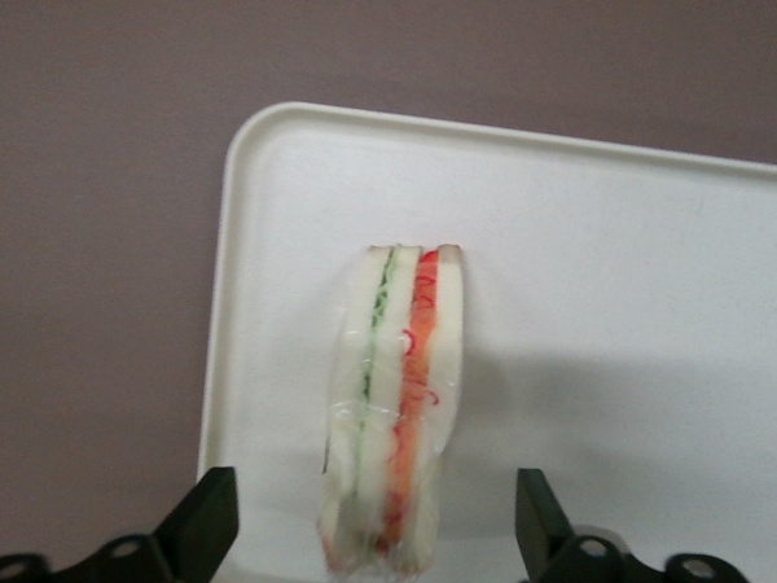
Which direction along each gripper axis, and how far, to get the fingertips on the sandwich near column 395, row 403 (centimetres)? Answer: 0.4 right, 1.6 up, 2.9 forward
